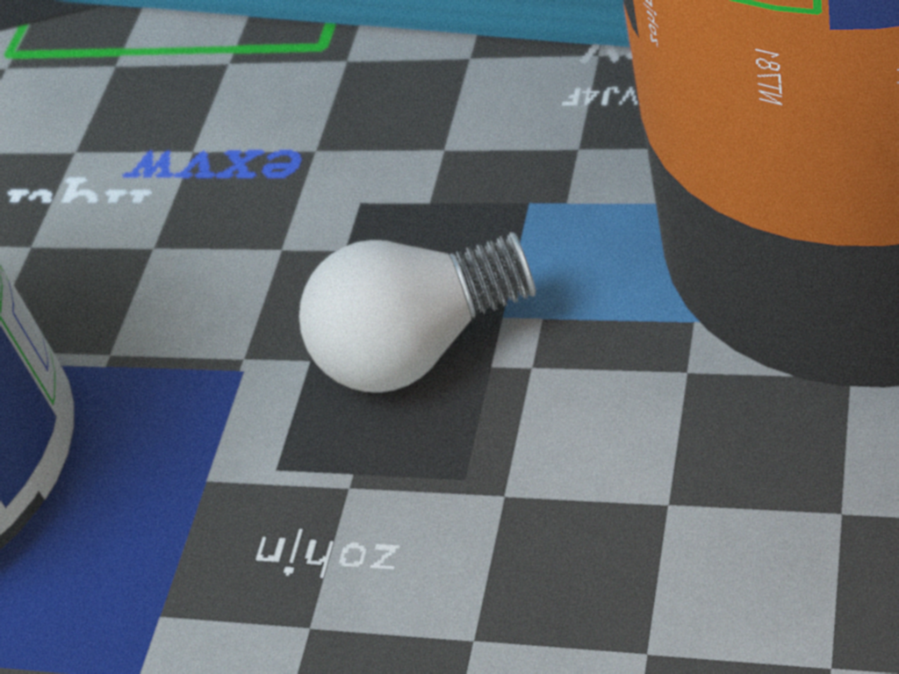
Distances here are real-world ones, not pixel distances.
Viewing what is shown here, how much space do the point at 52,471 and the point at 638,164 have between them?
5.59 inches

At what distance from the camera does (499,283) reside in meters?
0.34

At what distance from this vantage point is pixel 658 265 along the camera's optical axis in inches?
14.02

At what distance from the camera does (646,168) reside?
0.38 meters

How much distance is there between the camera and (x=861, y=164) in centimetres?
28.1

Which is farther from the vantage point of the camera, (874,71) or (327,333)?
(327,333)

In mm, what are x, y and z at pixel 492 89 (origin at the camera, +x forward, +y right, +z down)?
(402, 10, -58)

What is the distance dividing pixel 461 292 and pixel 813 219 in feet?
0.24

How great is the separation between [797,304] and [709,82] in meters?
0.05

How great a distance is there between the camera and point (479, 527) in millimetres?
323

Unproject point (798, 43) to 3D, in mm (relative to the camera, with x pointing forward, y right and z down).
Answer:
(265, 54, -46)

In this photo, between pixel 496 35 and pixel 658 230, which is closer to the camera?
pixel 658 230

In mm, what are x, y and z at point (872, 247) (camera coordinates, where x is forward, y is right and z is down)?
(296, 73, -16)

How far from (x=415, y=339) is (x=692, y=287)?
0.06 meters

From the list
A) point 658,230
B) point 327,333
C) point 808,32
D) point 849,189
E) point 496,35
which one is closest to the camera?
point 808,32

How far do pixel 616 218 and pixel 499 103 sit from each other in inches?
1.95

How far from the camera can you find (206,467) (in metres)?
0.35

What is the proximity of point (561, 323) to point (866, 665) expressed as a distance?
3.86 inches

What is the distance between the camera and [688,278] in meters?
0.34

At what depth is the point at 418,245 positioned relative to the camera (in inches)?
14.73

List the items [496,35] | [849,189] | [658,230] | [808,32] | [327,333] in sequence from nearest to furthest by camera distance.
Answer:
[808,32], [849,189], [327,333], [658,230], [496,35]

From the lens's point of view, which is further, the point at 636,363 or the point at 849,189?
the point at 636,363

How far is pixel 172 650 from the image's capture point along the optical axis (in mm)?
319
